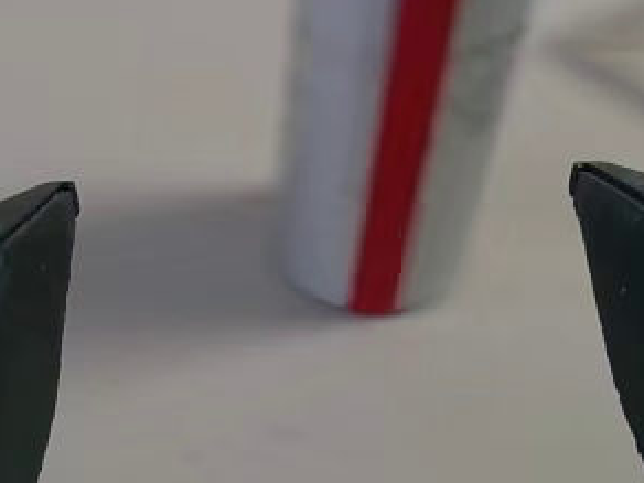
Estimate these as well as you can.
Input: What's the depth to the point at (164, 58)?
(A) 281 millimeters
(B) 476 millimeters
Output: A
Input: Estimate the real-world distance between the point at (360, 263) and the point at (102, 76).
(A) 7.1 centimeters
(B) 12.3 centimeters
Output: B
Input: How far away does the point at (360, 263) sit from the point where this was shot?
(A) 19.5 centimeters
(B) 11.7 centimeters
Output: A
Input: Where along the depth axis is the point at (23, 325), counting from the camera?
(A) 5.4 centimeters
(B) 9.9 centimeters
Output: B
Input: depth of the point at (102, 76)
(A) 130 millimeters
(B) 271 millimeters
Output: B
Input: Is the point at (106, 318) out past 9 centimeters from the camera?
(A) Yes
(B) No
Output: A
